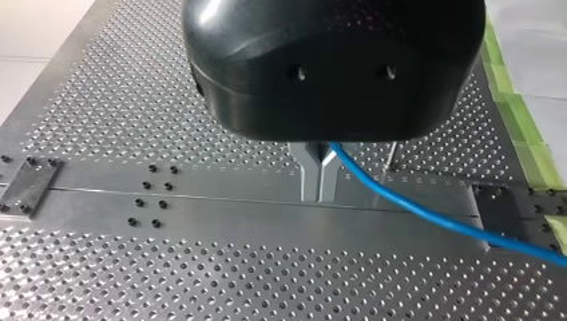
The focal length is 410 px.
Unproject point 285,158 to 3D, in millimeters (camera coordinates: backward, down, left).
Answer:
(-596, -22, 4)

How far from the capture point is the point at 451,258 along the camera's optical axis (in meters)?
0.495

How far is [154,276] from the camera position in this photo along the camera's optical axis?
47.1cm

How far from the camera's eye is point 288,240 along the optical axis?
19.94 inches

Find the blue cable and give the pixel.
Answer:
(413, 207)

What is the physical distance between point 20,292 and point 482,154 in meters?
0.631

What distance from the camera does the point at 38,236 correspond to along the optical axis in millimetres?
502

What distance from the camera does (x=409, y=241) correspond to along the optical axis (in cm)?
51.0

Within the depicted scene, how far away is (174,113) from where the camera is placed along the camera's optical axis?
0.654 meters

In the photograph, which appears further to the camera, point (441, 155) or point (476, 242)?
point (441, 155)

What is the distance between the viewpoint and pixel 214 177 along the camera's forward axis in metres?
0.570

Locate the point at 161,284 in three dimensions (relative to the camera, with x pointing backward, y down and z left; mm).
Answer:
(-466, 127, 145)

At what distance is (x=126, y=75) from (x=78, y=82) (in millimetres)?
79

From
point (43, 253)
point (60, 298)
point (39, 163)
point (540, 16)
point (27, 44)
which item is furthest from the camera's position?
point (540, 16)

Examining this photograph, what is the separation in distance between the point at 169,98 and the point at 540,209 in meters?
0.578

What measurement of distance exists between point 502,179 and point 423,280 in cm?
21.2

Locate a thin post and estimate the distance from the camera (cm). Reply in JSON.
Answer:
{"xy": [392, 154], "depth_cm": 56.9}

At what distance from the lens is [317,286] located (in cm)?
46.8

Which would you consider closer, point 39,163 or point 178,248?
point 178,248
